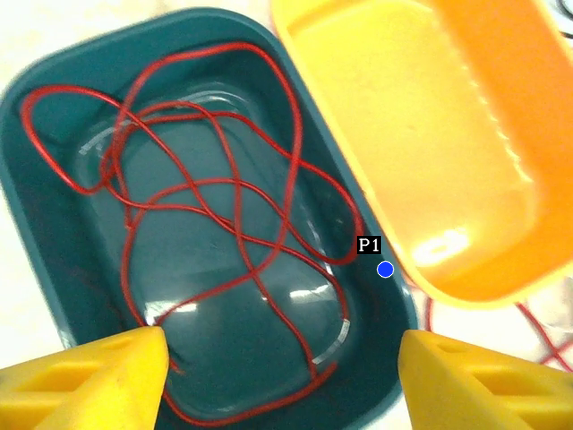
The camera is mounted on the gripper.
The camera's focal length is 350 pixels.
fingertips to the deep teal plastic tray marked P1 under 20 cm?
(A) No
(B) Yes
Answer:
(B) Yes
